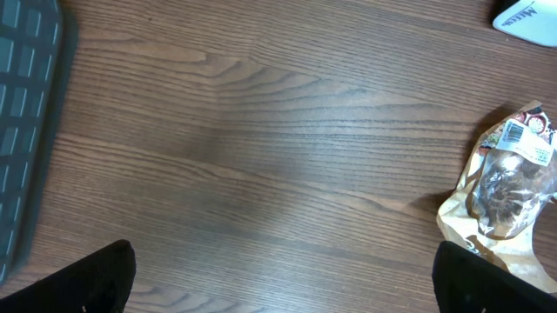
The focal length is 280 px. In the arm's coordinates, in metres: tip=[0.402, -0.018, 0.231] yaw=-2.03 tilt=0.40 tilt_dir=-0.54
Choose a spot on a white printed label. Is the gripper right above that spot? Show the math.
White printed label: pixel (520, 142)
Spot straight below the gripper: (272, 174)
Error right in the picture ≈ 0.268 m
Error up in the picture ≈ 0.040 m
Picture right, in the arm's axes = (cos(yaw), sin(yaw)) = (cos(-2.03), sin(-2.03)) = (-0.443, -0.896)
Picture up, in the arm's axes = (-sin(yaw), cos(yaw)) = (0.896, -0.443)
Move = error right × picture right + error up × picture up = 0.268 × (-0.443, -0.896) + 0.040 × (0.896, -0.443) = (-0.083, -0.258) m
Target = tip + move = (0.402, -0.018) + (-0.083, -0.258) = (0.319, -0.276) m
Distance to move = √((-0.083)² + (-0.258)²) = 0.271 m
Lined up (within 0.02 m)? 0.271 ≥ 0.02, so no
